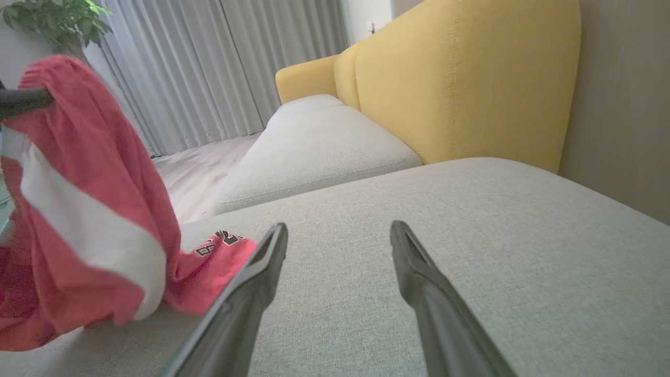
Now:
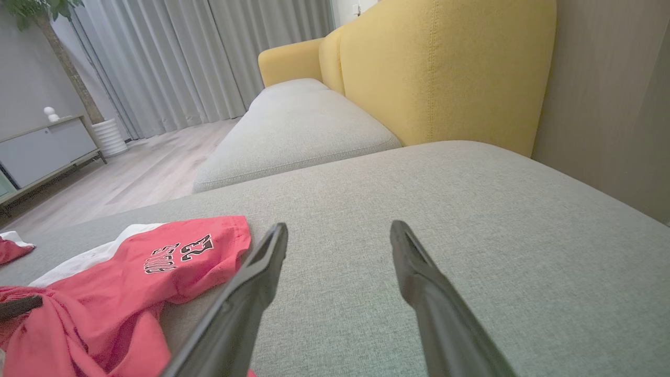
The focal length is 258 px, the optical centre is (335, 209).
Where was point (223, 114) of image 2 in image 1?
[242, 130]
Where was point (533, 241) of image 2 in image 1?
[576, 274]
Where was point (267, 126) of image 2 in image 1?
[285, 144]
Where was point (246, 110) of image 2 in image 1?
[264, 126]
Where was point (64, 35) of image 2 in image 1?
[94, 59]
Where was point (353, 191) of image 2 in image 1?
[376, 215]
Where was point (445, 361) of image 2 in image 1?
on the gripper
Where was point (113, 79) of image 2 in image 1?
[139, 100]
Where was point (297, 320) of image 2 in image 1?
[325, 362]
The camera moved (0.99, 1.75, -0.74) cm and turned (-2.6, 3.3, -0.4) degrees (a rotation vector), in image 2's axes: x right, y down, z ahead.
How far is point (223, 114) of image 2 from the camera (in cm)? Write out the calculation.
Same point in image 1: (242, 130)
Lens distortion: small
With the camera's turn undone = (242, 130) rotated by (2.6, -3.3, 0.4) degrees = (224, 114)
Parallax in x = 224 - 223 = 1 px, too small to triangulate
Depth by eye ≈ 351.7 cm
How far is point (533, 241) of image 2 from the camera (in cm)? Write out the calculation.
Same point in image 1: (576, 274)
Lens distortion: too large to triangulate
Depth by eye ≈ 22.8 cm
